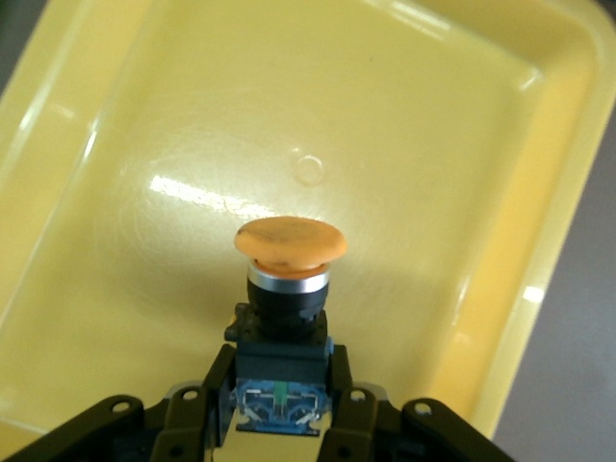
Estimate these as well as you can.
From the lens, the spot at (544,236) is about 19.2 cm away.
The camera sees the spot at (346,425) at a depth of 10.2 cm.
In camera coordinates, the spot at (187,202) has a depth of 19.2 cm.
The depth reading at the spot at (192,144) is 19.3 cm.
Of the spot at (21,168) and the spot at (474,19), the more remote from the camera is the spot at (474,19).
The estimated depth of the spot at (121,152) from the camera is 18.7 cm.
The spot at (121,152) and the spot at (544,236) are 22.1 cm apart.
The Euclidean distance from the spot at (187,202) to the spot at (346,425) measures 13.5 cm.
